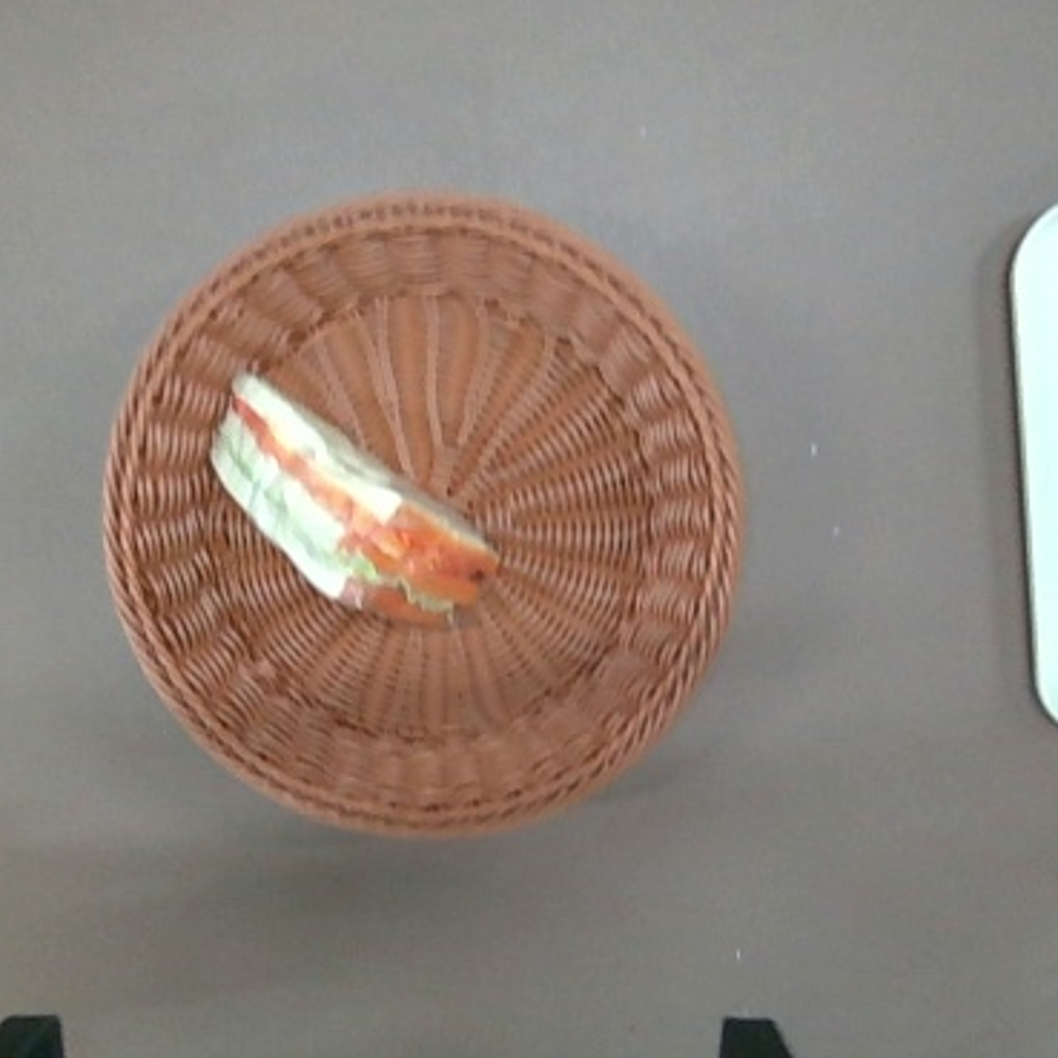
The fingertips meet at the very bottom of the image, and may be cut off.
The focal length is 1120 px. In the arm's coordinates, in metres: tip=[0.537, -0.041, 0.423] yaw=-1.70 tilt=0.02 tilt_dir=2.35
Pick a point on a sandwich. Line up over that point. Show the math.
Sandwich: at (348, 500)
Going straight down, the gripper lands at: (465, 636)
Gap right in the image ≈ -0.048 m
Gap up in the image ≈ 0.070 m
Image right, in the arm's axes = (cos(yaw), sin(yaw)) = (cos(-1.70), sin(-1.70)) = (-0.129, -0.992)
Image up, in the arm's axes = (-sin(yaw), cos(yaw)) = (0.992, -0.129)
Move = gap right × image right + gap up × image up = -0.048 × (-0.129, -0.992) + 0.070 × (0.992, -0.129) = (0.076, 0.039) m
New position = tip + move = (0.537, -0.041) + (0.076, 0.039) = (0.613, -0.002) m
Distance to move = √(0.076² + 0.039²) = 0.085 m
Lined up already (within 0.02 m)? 0.085 ≥ 0.02, so no
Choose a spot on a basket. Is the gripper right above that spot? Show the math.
Basket: at (420, 709)
Going straight down, the gripper lands at: (465, 636)
Gap right in the image ≈ -0.024 m
Gap up in the image ≈ -0.038 m
Image right, in the arm's axes = (cos(yaw), sin(yaw)) = (cos(-1.70), sin(-1.70)) = (-0.129, -0.992)
Image up, in the arm's axes = (-sin(yaw), cos(yaw)) = (0.992, -0.129)
Move = gap right × image right + gap up × image up = -0.024 × (-0.129, -0.992) + (-0.038) × (0.992, -0.129) = (-0.035, 0.029) m
New position = tip + move = (0.537, -0.041) + (-0.035, 0.029) = (0.502, -0.012) m
Distance to move = √((-0.035)² + 0.029²) = 0.045 m
Lined up (within 0.02 m)? 0.045 ≥ 0.02, so no
